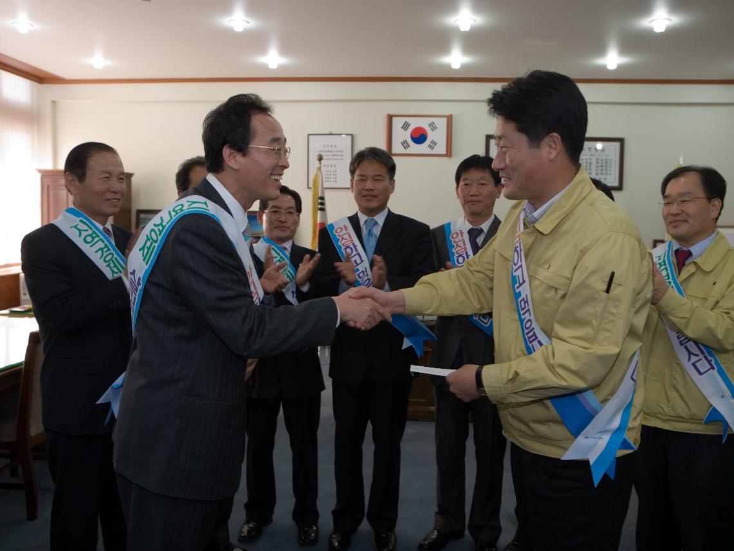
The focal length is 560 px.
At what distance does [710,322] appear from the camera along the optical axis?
160 cm

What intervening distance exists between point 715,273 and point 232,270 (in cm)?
152

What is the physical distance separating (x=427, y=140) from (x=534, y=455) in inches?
206

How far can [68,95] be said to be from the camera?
21.7ft

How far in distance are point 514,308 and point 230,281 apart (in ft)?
2.31

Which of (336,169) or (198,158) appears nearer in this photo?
(198,158)

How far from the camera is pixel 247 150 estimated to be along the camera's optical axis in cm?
144

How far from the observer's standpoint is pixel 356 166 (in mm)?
2570

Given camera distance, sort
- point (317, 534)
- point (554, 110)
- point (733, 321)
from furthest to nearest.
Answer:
point (317, 534)
point (733, 321)
point (554, 110)

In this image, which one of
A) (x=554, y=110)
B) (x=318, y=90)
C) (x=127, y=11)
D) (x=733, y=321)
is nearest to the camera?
(x=554, y=110)

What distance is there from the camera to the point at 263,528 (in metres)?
2.59

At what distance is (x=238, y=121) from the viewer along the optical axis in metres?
1.44

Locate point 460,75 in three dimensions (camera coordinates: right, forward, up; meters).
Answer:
(1.00, 6.00, 2.14)

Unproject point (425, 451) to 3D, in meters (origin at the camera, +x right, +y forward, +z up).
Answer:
(0.38, 3.61, -1.14)

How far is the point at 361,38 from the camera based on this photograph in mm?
4819

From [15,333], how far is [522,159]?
3.40 m

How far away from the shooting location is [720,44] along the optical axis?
4.71 m

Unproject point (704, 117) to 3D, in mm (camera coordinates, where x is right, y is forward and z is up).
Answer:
(3646, 5973, 1701)

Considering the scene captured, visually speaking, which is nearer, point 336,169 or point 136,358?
point 136,358

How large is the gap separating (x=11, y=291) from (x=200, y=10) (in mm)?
3317

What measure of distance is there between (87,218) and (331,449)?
2.25 meters

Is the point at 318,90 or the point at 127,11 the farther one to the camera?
the point at 318,90

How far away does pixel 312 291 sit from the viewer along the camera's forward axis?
250 centimetres
